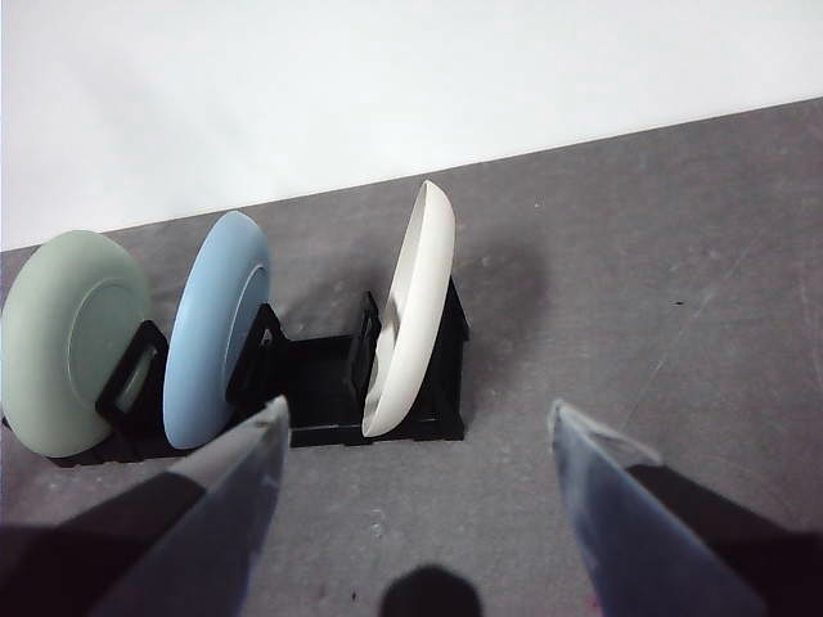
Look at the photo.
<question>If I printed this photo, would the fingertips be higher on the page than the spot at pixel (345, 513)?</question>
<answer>yes</answer>
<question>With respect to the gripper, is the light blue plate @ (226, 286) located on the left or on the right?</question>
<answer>left</answer>
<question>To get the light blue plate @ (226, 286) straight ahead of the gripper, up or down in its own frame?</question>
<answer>down</answer>
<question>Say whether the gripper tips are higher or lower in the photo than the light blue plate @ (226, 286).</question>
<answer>lower</answer>
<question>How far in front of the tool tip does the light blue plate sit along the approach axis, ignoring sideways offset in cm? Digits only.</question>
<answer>27.9</answer>
